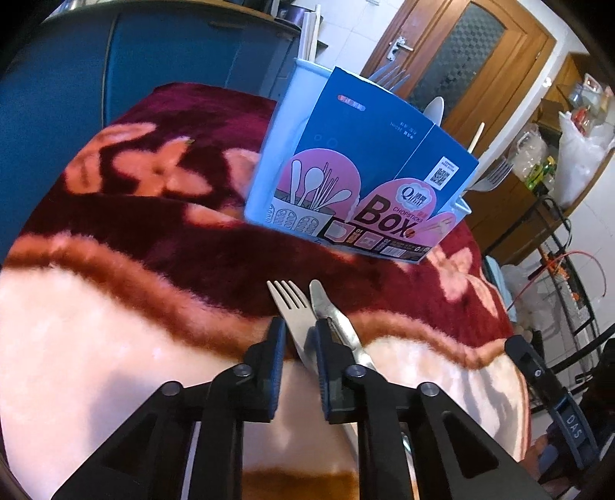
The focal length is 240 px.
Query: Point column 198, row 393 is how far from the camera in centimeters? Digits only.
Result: 6.8
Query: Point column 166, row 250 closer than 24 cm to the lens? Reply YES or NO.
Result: YES.
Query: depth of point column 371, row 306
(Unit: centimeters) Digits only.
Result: 16.4
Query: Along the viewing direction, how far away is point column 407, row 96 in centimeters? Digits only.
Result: 100.8
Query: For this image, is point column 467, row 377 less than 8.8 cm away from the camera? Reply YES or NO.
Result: NO.
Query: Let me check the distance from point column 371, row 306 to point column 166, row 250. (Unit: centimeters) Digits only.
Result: 14.2
